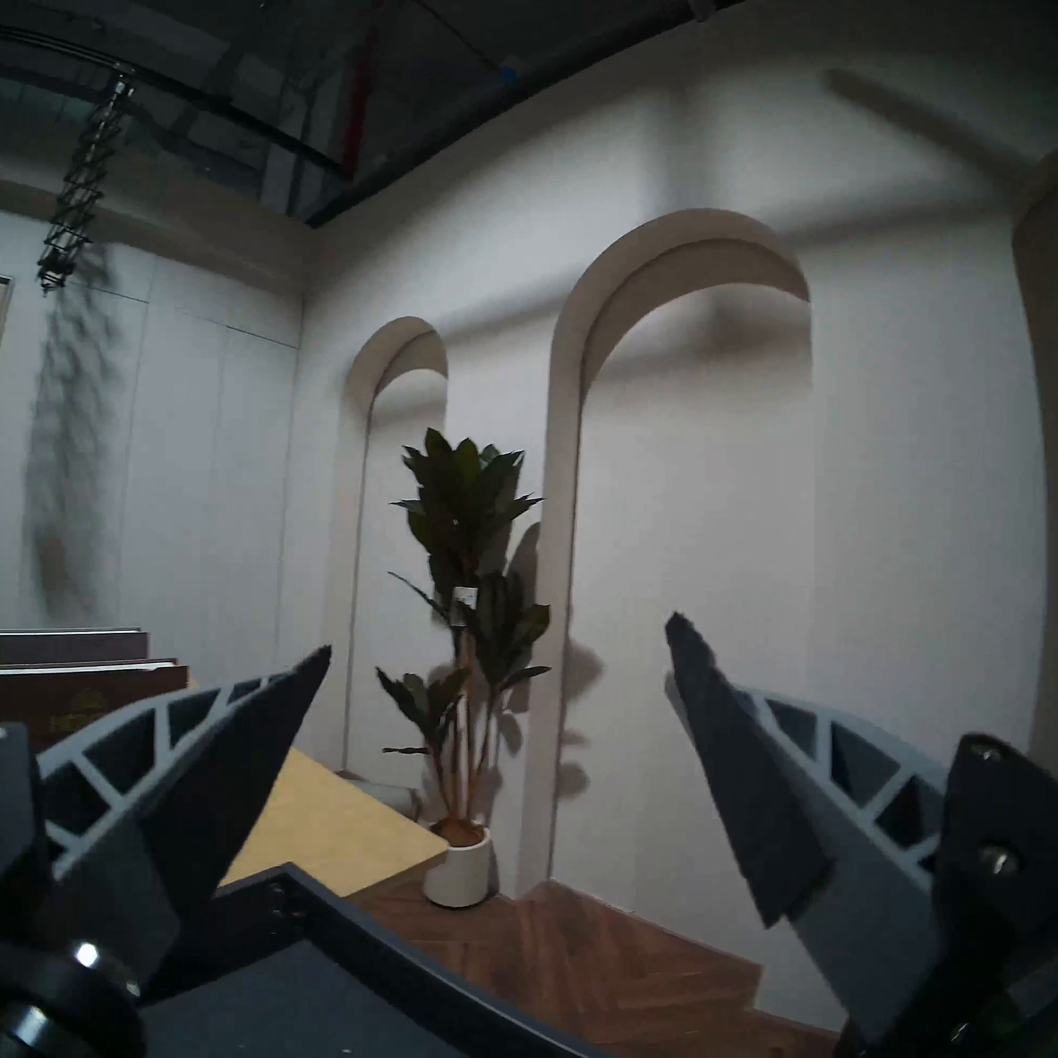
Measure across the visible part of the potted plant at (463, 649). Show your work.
Physical size ≈ 150.8 cm
Edges: (435, 902), (487, 447)
Apparent size = √((487 − 435)² + (902 − 447)²) = 458 px
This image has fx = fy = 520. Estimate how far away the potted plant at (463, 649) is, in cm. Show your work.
Distance from the camera = focal length × physical size / apparent size = 520 × 150.8 / 458 = 171.2 cm
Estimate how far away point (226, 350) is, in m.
2.526
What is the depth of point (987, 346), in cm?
91.9
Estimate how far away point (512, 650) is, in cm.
163.1
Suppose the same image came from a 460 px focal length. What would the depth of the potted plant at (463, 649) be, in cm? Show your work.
Distance from the camera = focal length × physical size / apparent size = 460 × 150.8 / 458 = 151.5 cm
